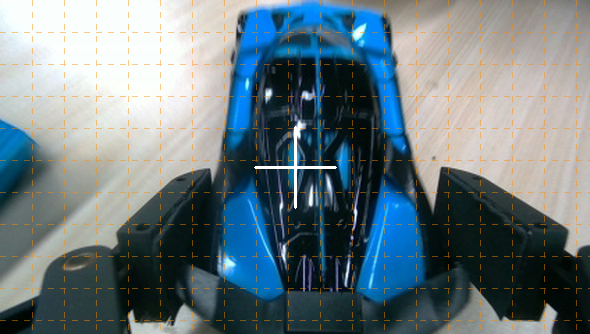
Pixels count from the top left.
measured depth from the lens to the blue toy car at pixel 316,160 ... 3 inches
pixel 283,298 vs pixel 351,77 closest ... pixel 283,298
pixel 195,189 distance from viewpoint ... 3 inches
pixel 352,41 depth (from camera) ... 4 inches
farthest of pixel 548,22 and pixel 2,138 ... pixel 548,22
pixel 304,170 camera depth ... 3 inches
